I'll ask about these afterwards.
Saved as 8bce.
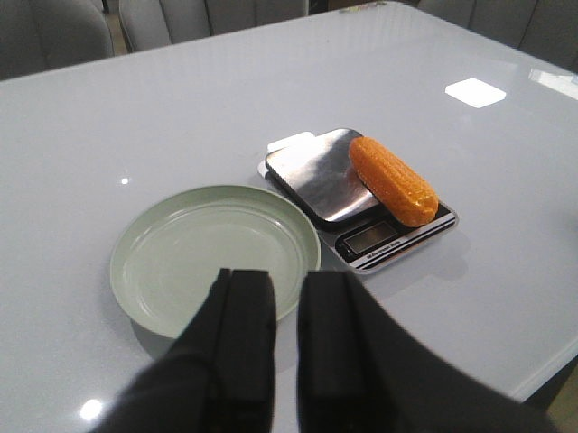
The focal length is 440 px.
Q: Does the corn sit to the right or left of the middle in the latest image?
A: right
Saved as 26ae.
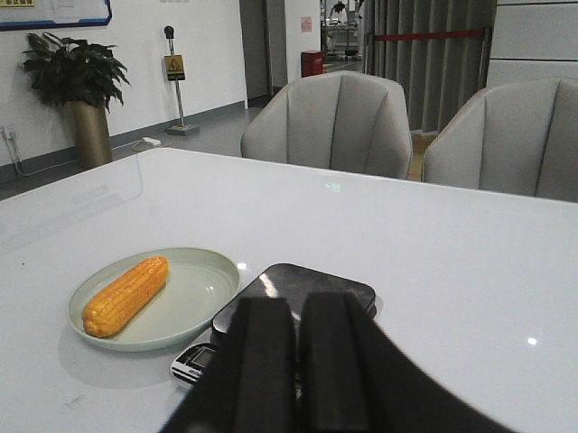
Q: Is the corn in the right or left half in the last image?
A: left
